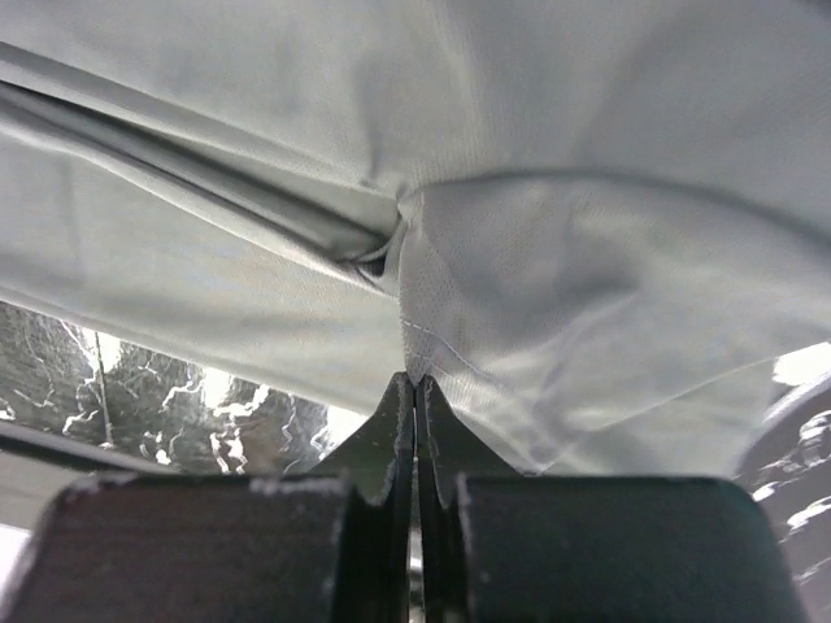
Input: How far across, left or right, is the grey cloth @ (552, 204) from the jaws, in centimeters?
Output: Right by 4.7 cm.
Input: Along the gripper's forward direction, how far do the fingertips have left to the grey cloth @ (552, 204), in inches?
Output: Approx. 2.3 in.
